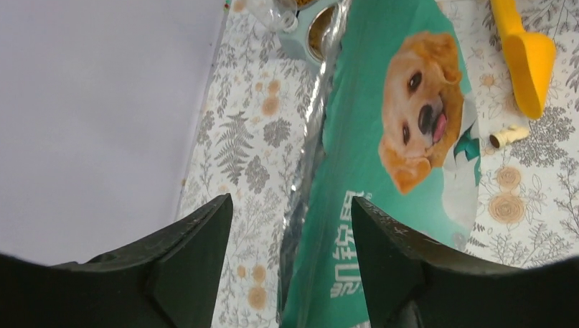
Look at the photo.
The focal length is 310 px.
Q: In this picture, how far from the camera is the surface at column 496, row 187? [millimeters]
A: Close to 405 millimeters.
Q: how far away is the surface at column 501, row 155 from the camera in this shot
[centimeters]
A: The camera is 40.9 centimeters from the surface at column 501, row 155.
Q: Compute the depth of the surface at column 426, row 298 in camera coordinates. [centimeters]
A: It's roughly 6.5 centimeters from the lens.
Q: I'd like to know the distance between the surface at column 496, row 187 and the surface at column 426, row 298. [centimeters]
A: About 42.1 centimeters apart.
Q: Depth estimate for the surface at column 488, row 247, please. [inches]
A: Depth: 15.5 inches.
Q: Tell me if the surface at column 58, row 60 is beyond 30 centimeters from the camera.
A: yes
